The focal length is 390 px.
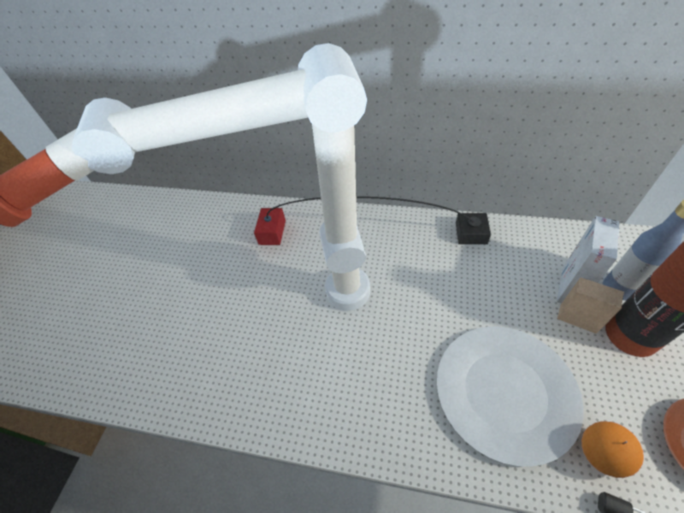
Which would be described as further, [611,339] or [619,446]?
[611,339]

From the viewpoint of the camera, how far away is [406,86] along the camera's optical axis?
0.865 meters

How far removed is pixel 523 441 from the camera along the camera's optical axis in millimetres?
612

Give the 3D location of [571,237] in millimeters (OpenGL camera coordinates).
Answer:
(508, 43, -856)

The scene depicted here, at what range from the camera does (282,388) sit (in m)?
0.704

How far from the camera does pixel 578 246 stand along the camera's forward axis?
0.733 meters

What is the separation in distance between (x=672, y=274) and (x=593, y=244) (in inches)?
4.51

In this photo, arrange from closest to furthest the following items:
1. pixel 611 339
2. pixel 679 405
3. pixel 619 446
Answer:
pixel 619 446 → pixel 679 405 → pixel 611 339

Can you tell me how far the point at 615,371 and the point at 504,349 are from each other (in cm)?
18.5

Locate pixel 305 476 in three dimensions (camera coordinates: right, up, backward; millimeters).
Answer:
(-128, -775, -1363)

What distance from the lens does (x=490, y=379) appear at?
680mm

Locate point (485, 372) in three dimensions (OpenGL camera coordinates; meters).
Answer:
(0.254, -0.206, -0.688)

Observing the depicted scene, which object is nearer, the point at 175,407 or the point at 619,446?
the point at 619,446

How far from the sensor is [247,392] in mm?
706

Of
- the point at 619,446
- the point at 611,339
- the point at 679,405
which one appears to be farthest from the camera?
the point at 611,339

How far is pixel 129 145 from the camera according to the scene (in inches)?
20.17

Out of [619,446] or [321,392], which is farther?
[321,392]

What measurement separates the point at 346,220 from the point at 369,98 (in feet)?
1.435

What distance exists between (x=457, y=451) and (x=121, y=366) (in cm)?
63.9

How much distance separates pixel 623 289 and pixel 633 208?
15.81 inches

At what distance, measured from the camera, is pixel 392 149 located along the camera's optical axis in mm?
1005

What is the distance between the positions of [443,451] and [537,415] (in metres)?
0.169

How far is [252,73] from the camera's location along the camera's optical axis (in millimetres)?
911
